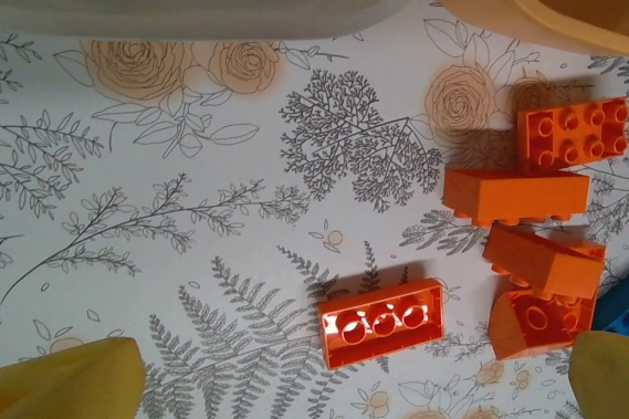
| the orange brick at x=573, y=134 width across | 0.030 m |
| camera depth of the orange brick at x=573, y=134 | 0.218 m |
